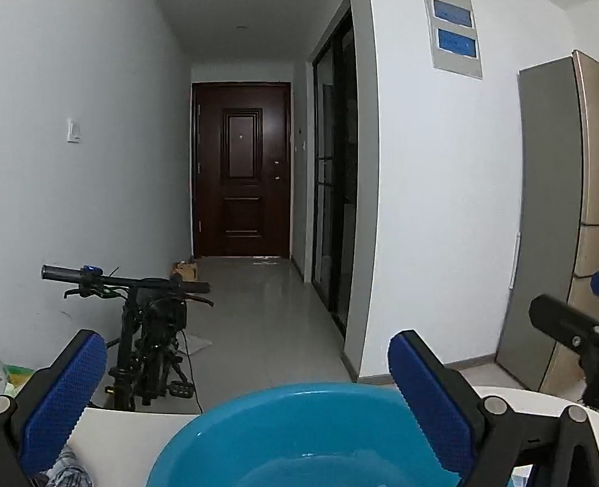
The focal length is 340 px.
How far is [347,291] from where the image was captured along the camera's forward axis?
2.400m

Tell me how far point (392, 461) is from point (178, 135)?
3.340 meters

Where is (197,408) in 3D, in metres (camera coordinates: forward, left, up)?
(1.445, 0.465, -0.806)

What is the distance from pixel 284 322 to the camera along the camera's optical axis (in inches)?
99.27

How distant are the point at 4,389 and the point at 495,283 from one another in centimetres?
209.7

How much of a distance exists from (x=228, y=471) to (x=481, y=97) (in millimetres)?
1870

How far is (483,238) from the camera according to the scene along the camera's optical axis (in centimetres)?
165.3

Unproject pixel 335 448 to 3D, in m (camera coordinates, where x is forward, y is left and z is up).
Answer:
(0.388, -0.057, -0.269)

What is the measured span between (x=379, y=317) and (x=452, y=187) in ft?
2.432

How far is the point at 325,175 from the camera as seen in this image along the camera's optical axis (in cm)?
287.5

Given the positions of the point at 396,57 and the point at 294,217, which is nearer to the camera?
the point at 396,57

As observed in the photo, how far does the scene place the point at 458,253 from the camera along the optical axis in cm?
164.7

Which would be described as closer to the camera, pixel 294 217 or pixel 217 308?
pixel 217 308

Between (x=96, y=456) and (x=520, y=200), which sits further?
(x=520, y=200)

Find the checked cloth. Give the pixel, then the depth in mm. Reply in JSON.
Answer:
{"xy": [73, 485], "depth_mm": 252}

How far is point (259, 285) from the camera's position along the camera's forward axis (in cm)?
330.0

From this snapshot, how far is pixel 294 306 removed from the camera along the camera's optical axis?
111.89 inches

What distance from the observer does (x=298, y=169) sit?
3.720 metres
